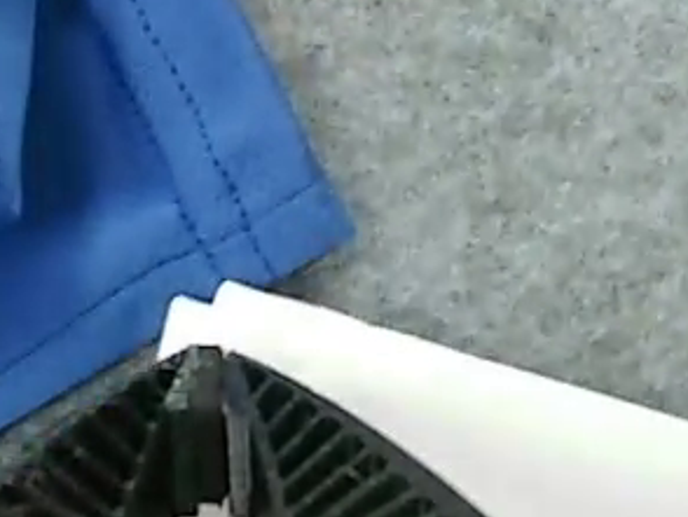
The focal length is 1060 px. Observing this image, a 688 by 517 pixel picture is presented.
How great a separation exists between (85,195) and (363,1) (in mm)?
47

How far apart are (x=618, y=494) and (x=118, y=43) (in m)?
0.086

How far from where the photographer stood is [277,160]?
0.444 ft

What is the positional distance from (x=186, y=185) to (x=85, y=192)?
0.045ft

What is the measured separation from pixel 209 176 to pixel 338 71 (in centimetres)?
2.4

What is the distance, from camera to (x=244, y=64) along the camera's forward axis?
0.451 ft

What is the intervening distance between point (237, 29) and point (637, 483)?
77 millimetres

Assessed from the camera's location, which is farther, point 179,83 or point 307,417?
point 179,83

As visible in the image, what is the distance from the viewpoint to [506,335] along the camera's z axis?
142mm

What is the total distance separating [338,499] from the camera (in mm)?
103

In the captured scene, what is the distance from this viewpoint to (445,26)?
0.481 feet

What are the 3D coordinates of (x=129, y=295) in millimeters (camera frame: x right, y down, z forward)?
(-27, 5, 135)

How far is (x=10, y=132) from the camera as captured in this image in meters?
0.117

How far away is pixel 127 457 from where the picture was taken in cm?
10.8

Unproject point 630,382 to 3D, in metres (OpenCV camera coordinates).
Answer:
(0.037, 0.016, 0.142)

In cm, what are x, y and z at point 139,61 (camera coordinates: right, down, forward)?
(-2.7, -2.6, 13.9)

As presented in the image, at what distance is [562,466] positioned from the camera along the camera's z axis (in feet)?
0.452

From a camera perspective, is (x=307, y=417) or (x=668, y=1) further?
(x=668, y=1)

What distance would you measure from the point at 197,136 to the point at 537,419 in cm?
5.6

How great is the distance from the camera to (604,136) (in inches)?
5.75

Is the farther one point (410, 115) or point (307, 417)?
point (410, 115)
